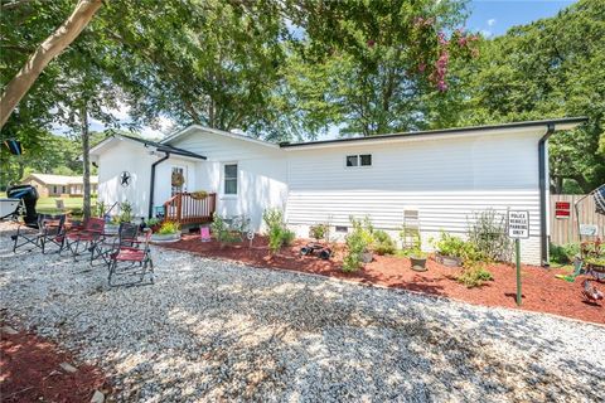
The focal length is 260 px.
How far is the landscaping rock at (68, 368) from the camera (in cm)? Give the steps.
Edges: (60, 363), (76, 372)
Real size ≈ 17.1 cm
Apparent size = √((76 − 60)² + (372 − 363)²) = 18 px
Depth = focal length × real size / apparent size = 260 × 17.1 / 18 = 247.0 cm
